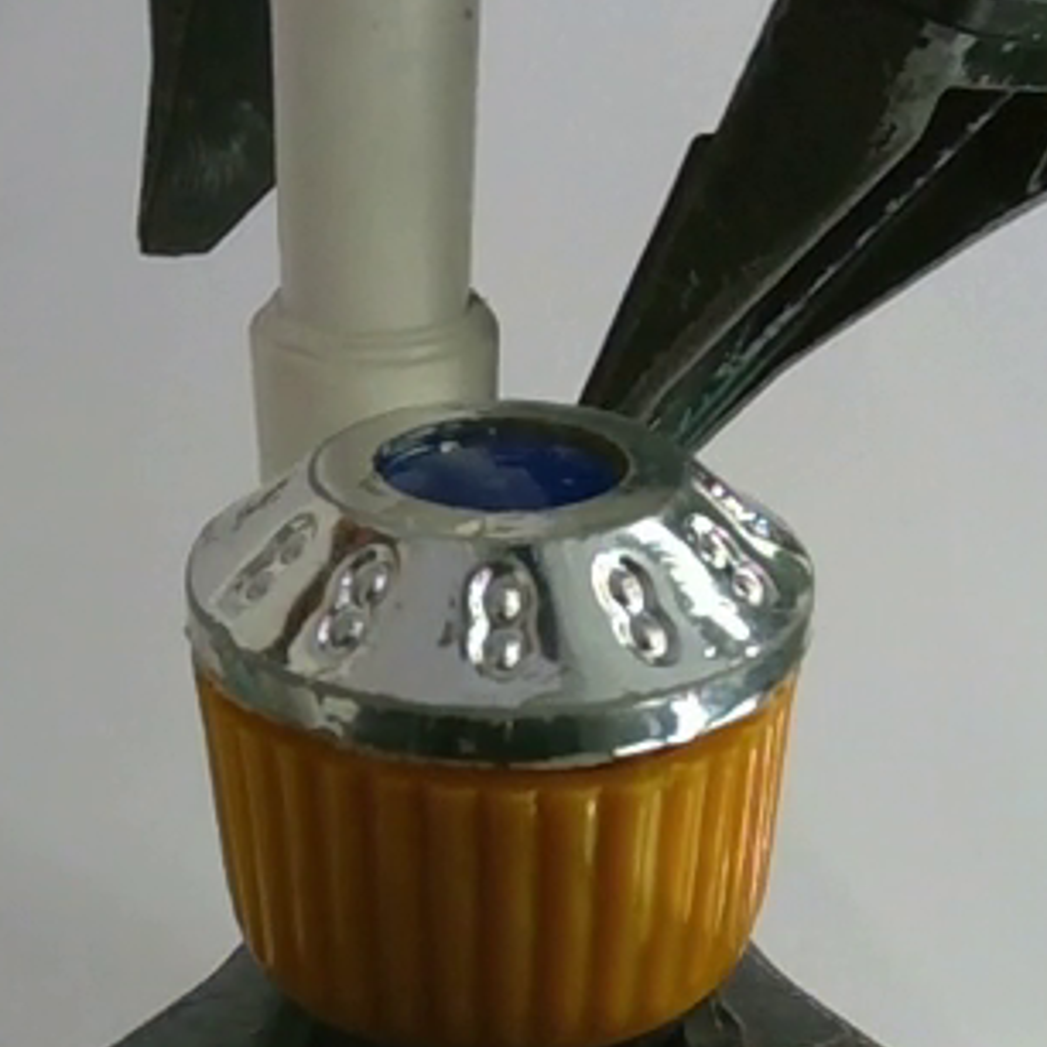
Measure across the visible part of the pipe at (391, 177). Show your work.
True size ≈ 2.5 cm
Edge pixels: (277, 181), (472, 175)
Size in the image = √((472 - 277)² + (181 - 175)²) = 195 px
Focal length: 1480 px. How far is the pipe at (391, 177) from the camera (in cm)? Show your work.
Distance = focal length · true size / size in the image = 1480 · 2.5 / 195 = 19.0 cm
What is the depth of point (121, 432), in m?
0.559
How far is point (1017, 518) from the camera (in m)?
0.669
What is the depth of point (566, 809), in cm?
8.5
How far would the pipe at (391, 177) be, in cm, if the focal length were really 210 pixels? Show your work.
Distance = focal length · true size / size in the image = 210 · 2.5 / 195 = 2.7 cm
